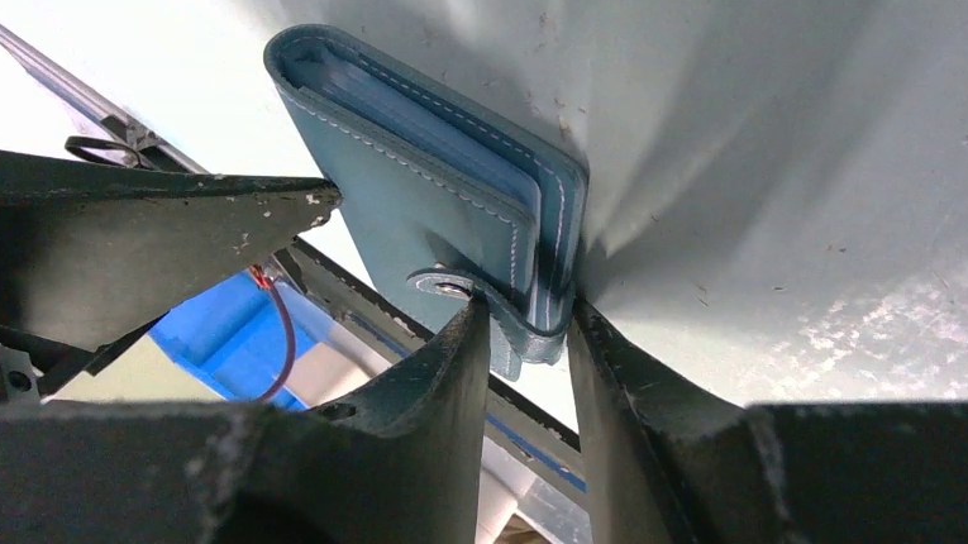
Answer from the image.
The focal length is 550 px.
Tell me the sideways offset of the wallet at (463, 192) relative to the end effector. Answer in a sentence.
For the fingers to line up with the wallet at (463, 192), the hand should shift 0.013 metres to the left.
